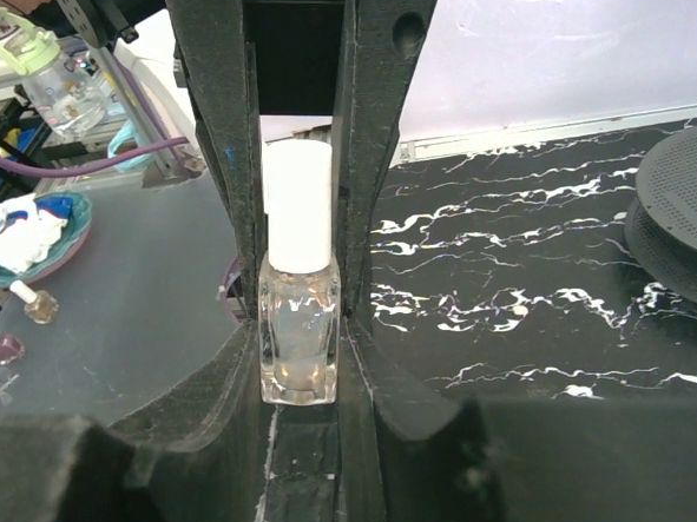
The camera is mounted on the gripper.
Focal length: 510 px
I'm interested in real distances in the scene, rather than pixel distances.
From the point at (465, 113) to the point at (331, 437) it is 53.0 centimetres.
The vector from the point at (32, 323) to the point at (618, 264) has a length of 72.3 centimetres.
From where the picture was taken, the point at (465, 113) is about 78.7 centimetres away.
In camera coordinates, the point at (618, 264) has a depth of 54.2 centimetres.
